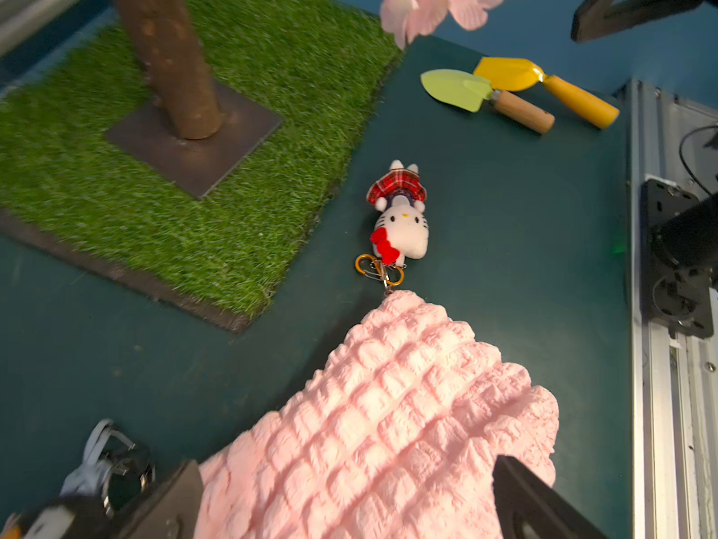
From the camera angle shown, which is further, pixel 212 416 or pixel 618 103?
pixel 618 103

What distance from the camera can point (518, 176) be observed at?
15.32 inches

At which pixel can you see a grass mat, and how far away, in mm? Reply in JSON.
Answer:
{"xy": [61, 163], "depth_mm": 287}

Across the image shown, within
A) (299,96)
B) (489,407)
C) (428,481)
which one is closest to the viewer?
(428,481)

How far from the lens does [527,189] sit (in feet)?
1.257

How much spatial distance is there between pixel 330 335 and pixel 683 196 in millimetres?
480

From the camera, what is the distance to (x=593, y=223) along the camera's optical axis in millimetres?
377

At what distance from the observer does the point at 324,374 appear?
0.224 m

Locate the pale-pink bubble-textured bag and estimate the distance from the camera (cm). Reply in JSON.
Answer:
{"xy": [388, 419], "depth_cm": 20.2}

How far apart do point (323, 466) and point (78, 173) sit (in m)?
0.338

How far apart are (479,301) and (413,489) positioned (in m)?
0.187

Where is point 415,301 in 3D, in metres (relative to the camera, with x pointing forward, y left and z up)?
(0.257, -0.047, -0.026)

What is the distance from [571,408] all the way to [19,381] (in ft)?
1.534

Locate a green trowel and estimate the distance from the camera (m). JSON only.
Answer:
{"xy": [457, 89], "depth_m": 0.426}

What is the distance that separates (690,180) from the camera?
0.428 meters

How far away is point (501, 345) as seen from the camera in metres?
0.296

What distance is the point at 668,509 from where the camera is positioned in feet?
0.852

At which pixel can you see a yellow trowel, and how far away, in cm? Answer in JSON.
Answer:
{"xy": [541, 79], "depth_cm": 43.9}

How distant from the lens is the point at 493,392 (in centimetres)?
20.9

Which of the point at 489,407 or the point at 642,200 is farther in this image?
the point at 642,200

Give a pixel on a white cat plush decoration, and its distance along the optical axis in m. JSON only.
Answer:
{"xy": [401, 224], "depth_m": 0.303}

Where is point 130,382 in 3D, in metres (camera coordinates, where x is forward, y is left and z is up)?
(0.230, 0.184, -0.085)
